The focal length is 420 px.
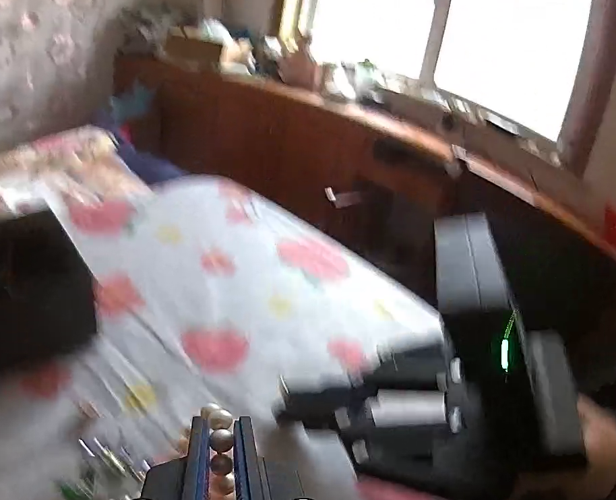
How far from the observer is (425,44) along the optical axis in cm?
162.0

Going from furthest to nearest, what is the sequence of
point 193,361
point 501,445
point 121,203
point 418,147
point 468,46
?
1. point 468,46
2. point 418,147
3. point 121,203
4. point 193,361
5. point 501,445

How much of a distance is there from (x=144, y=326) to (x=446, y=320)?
0.226m

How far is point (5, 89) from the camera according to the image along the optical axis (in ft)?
4.930

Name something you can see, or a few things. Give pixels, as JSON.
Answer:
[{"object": "pearl necklace", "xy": [221, 441]}]

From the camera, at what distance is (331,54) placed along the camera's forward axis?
1.882m

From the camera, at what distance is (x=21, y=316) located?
7.97 inches

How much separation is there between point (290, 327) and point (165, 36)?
2.013 m

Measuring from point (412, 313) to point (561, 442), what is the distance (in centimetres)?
24.8

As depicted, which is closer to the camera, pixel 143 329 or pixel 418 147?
pixel 143 329

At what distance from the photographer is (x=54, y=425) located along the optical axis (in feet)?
0.637

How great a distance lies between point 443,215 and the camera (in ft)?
2.673

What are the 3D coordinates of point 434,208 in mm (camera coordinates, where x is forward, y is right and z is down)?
(1305, 412, -144)

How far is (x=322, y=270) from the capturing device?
0.418 m

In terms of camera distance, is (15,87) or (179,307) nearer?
(179,307)

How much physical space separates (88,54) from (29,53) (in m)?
0.330

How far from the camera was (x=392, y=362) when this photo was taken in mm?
249

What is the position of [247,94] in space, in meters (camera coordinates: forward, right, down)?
(1.577, -0.214, -0.629)
